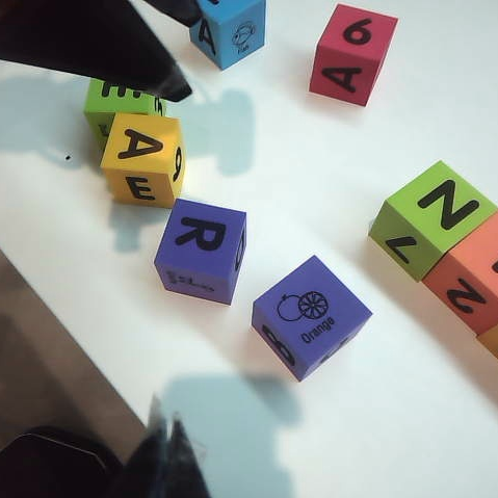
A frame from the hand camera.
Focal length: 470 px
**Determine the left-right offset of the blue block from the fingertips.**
right: 1.8 centimetres

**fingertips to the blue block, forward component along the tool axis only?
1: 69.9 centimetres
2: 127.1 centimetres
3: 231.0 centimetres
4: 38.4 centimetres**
4: 38.4 centimetres

